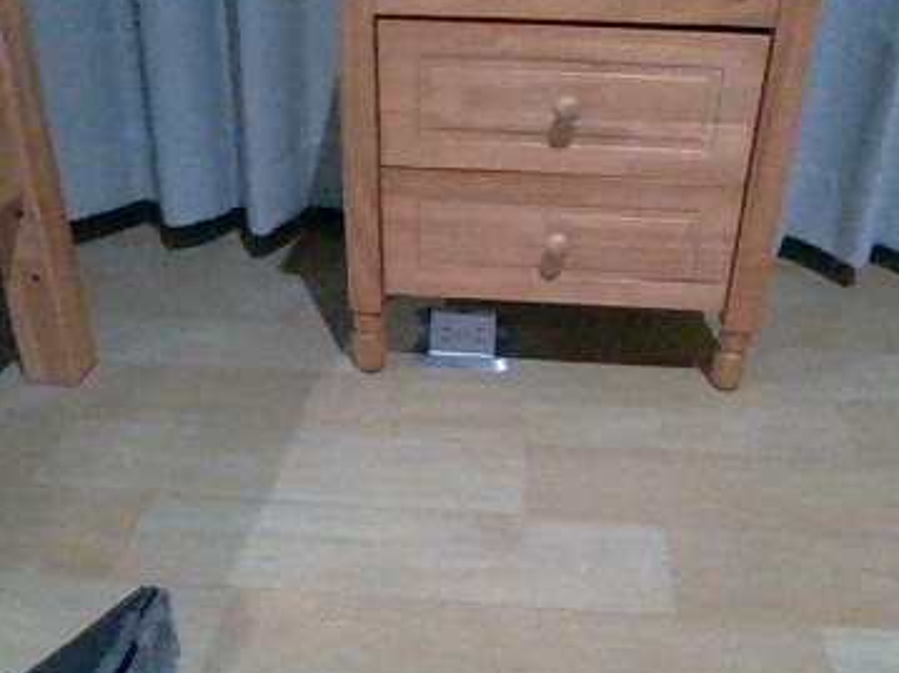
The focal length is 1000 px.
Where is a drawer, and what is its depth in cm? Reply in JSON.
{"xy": [477, 96], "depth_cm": 97.5}
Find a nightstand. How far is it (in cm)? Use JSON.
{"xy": [577, 63], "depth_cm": 95.4}
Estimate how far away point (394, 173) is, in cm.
102.3
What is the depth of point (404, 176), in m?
1.025
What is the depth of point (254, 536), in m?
0.924
